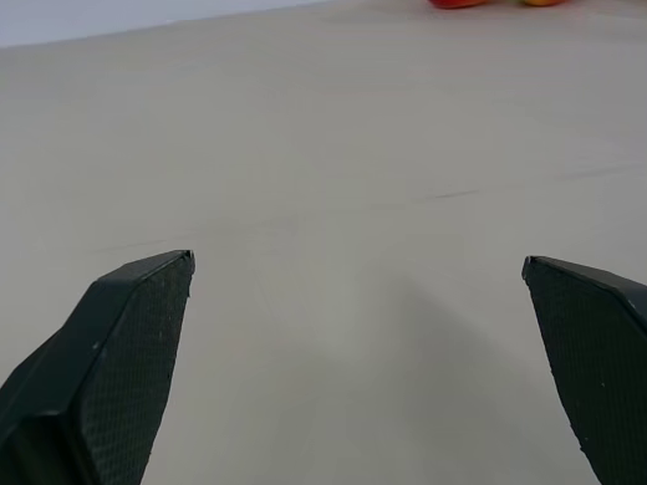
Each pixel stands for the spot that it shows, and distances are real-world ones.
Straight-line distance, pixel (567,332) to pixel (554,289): 0.4 in.
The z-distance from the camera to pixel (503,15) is 17.9 in.
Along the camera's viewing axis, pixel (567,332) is 3.4 in out.
